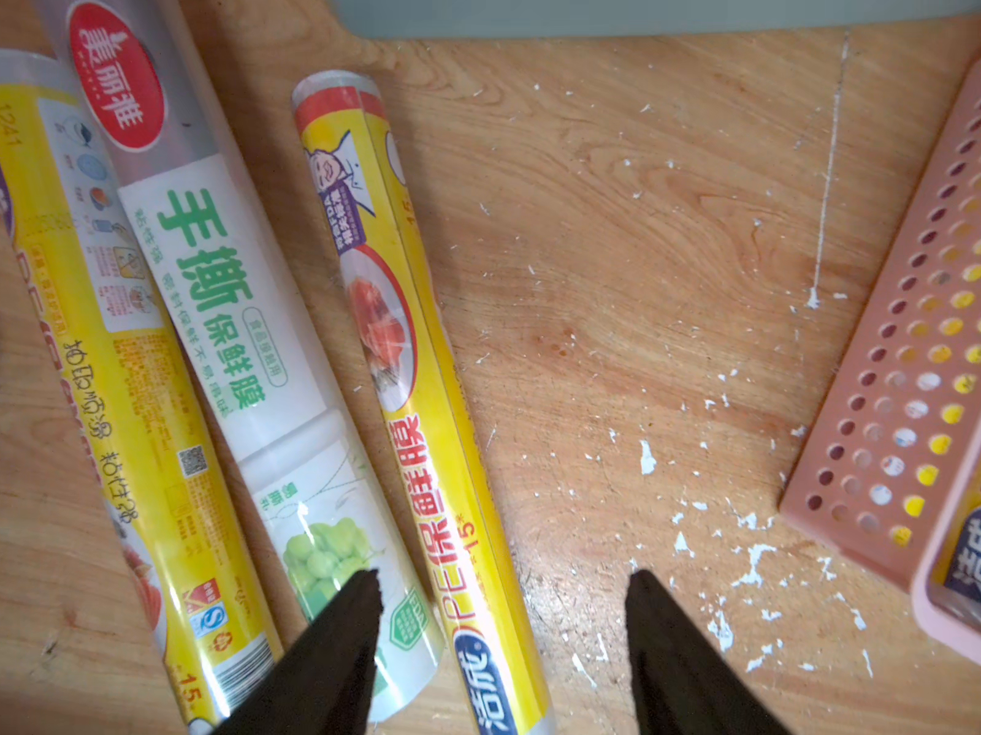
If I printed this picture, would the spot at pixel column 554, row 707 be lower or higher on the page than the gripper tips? Lower.
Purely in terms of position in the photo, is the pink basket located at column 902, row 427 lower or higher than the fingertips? Higher.
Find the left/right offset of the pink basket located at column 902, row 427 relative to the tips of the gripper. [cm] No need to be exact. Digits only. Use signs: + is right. 20
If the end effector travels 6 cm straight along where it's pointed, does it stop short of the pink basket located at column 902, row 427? Yep.
